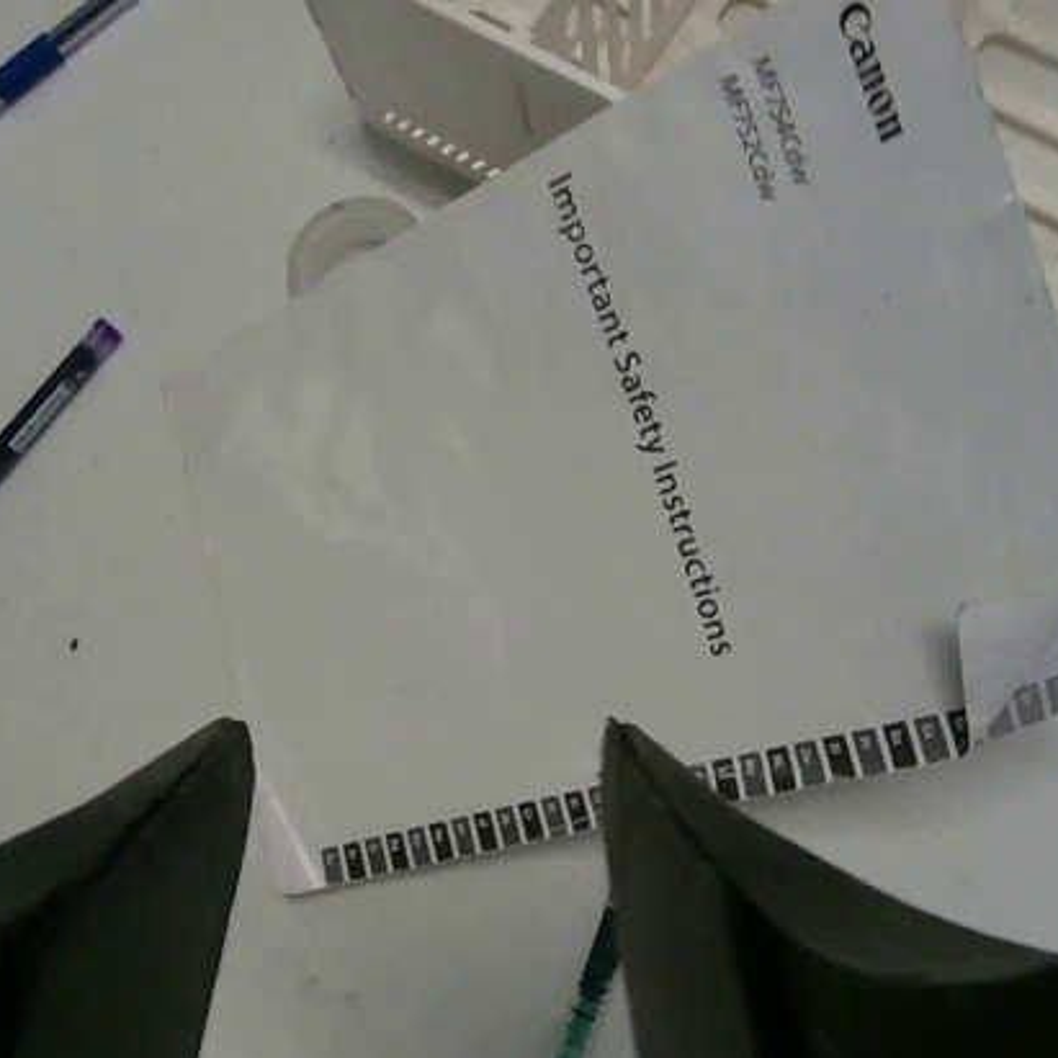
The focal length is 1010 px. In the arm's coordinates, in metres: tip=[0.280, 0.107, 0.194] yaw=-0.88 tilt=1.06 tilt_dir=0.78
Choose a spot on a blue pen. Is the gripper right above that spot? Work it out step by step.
Blue pen: at (47, 52)
Spot straight below the gripper: (529, 775)
Gap right in the image: about -0.188 m
Gap up in the image: about 0.277 m
Image right, in the arm's axes = (cos(yaw), sin(yaw)) = (cos(-0.88), sin(-0.88)) = (0.637, -0.771)
Image up, in the arm's axes = (-sin(yaw), cos(yaw)) = (0.771, 0.637)
Move = gap right * image right + gap up * image up = -0.188 * (0.637, -0.771) + 0.277 * (0.771, 0.637) = (0.094, 0.321) m
Target = tip + move = (0.280, 0.107) + (0.094, 0.321) = (0.374, 0.428) m
Distance to move = sqrt(0.094^2 + 0.321^2) = 0.334 m
Lined up (within 0.02 m)? 0.334 >= 0.02, so no
